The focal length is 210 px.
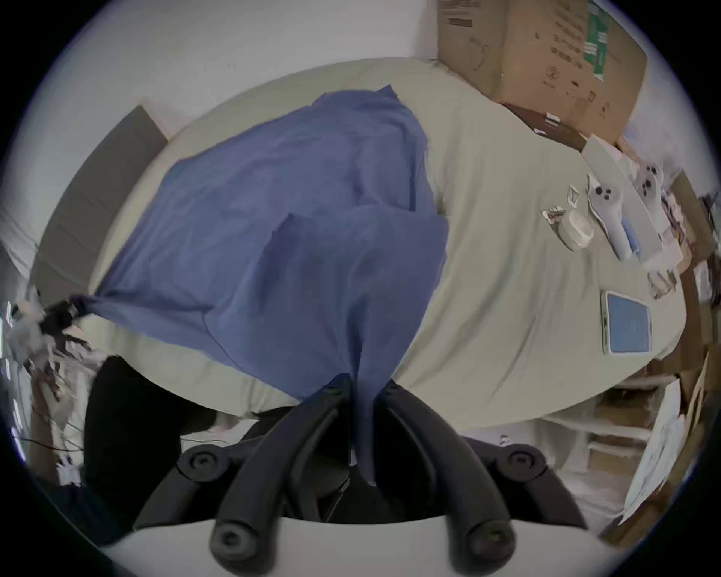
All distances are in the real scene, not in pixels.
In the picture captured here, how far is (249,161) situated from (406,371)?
33.7 cm

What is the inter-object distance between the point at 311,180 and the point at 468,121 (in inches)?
11.56

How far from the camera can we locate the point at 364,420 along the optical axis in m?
0.084

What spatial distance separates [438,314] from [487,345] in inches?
1.96

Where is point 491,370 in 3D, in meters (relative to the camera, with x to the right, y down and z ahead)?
(0.105, 0.065, 0.142)

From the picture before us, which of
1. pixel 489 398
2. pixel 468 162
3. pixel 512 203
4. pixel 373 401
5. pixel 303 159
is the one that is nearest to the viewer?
pixel 373 401

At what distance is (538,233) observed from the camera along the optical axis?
0.577 ft

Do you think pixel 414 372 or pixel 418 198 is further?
pixel 418 198

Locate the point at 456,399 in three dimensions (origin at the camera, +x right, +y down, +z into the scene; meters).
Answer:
(0.075, 0.086, 0.141)

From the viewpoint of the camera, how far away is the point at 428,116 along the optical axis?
274mm

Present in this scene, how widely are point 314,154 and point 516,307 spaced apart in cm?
29.2

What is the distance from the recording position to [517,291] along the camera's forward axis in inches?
6.27

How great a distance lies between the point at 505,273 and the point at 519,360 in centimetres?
7.9

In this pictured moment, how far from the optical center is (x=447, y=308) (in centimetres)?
16.4

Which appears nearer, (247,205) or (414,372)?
(414,372)

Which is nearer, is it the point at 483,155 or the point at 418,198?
the point at 418,198

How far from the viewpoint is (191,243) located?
0.221m

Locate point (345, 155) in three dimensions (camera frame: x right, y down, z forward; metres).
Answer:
(-0.019, -0.168, 0.235)

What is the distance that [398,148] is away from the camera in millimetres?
227

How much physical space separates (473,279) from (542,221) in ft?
0.439

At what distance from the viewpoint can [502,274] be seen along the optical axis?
0.167m

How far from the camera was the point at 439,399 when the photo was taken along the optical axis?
143 mm

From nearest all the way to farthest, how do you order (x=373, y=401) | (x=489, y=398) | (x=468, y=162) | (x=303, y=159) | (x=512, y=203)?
(x=373, y=401)
(x=489, y=398)
(x=512, y=203)
(x=468, y=162)
(x=303, y=159)
